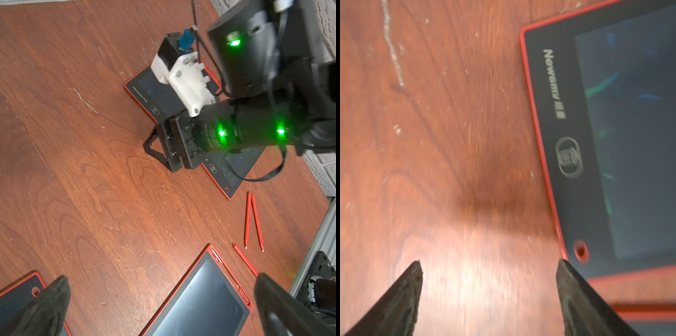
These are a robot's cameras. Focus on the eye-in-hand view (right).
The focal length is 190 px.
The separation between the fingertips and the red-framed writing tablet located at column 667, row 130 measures 4.7 inches.
